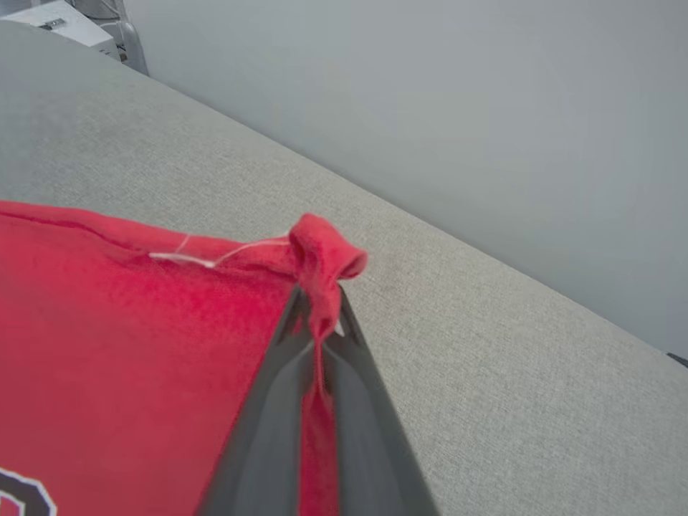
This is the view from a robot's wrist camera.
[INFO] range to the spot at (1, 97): 32.6 cm
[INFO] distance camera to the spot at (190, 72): 65.7 cm
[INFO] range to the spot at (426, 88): 45.5 cm
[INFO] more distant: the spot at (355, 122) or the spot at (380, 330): The spot at (355, 122)
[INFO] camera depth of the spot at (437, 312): 30.8 cm
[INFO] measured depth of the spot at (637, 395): 31.8 cm
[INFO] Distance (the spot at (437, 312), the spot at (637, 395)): 18.4 cm
